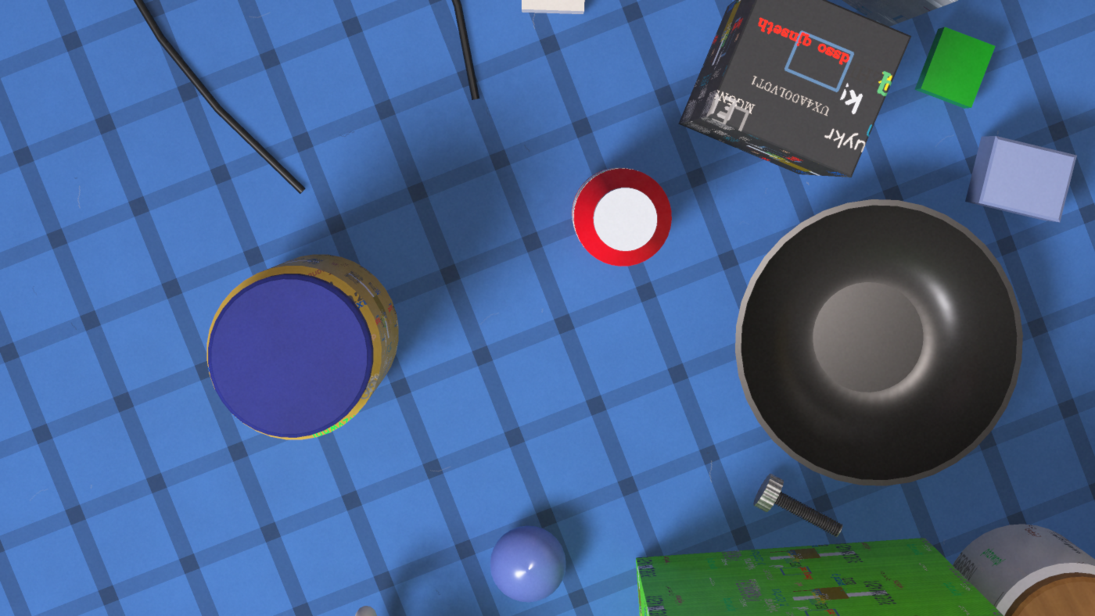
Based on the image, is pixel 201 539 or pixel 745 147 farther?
pixel 201 539

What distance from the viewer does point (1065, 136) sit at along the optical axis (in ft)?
3.797

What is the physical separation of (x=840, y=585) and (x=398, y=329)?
0.269 metres

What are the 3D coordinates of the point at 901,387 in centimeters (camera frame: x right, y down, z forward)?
(18.7, 4.2, 116.2)

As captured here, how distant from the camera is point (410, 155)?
3.796ft

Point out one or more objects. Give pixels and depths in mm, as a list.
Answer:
- jar (302, 345): 1013 mm
- bottle (621, 216): 1045 mm

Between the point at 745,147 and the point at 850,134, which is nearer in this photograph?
the point at 850,134

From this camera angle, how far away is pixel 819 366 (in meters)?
1.161

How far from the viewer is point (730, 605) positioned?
103.2cm

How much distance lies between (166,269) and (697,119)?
31.1 cm

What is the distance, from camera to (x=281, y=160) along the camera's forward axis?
1.157 meters

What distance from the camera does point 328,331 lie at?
101.3cm

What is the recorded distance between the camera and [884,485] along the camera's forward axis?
112.8cm

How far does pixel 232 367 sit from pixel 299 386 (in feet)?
0.105

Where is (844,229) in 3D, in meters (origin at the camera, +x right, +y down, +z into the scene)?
(0.154, -0.041, 1.141)

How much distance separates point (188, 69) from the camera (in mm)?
1150

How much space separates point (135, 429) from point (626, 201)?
1.003ft
